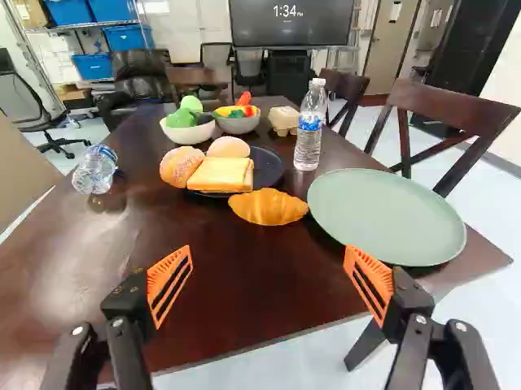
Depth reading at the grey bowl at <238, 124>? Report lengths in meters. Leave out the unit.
0.619

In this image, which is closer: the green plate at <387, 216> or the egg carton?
green plate

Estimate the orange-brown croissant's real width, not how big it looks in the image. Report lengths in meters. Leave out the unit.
0.065

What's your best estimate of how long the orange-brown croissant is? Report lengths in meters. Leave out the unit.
0.136

